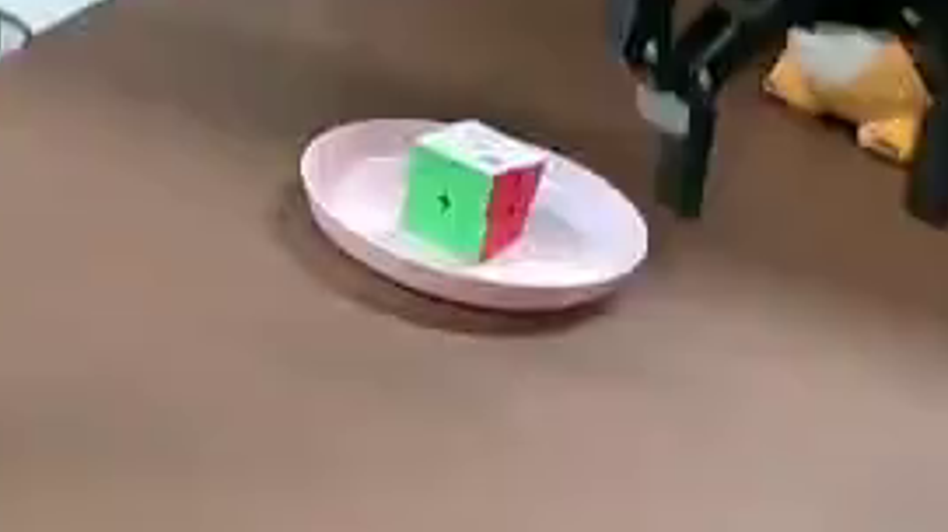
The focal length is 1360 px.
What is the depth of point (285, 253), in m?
0.65
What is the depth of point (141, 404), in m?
0.51
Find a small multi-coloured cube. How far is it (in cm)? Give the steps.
Pixel: (474, 176)
Edge pixels: (412, 168), (529, 215)
Span in the image = √((529 - 412)² + (215 - 168)²) = 126 px
True span ≈ 6.4 cm
Depth = focal length × true span / span in the image = 1360 × 6.4 / 126 = 69.1 cm
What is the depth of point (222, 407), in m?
0.53
